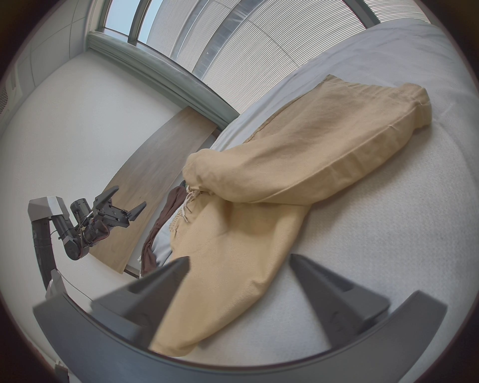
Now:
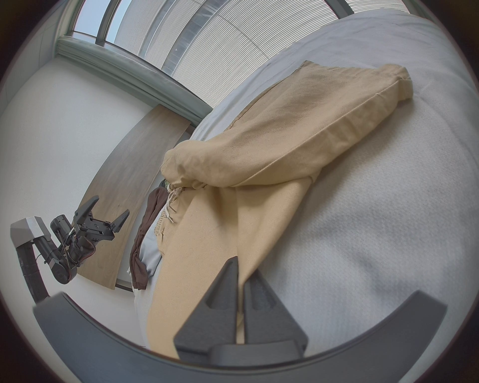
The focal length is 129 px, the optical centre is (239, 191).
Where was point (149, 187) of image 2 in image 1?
[171, 184]
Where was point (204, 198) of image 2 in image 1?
[217, 204]
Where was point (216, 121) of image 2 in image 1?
[240, 128]
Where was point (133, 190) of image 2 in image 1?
[155, 185]
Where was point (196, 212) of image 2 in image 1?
[209, 215]
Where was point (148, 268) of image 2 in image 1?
[158, 260]
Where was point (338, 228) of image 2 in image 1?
[328, 258]
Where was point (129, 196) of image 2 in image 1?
[151, 189]
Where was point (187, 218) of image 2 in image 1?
[199, 222]
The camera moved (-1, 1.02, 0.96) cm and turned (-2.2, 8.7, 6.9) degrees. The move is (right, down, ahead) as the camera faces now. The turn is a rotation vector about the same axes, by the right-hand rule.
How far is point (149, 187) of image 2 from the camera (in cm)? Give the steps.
Match in image 1: (171, 184)
Lens distortion: too large to triangulate
Depth ≈ 80.7 cm
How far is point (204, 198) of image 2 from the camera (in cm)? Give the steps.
Match in image 1: (217, 204)
Lens distortion: small
Without the rotation = (217, 204) rotated by (2.2, -8.7, -6.9) degrees = (198, 203)
Disparity in x = 198 − 204 = -6 px, too small to triangulate
Depth ≈ 14.7 cm
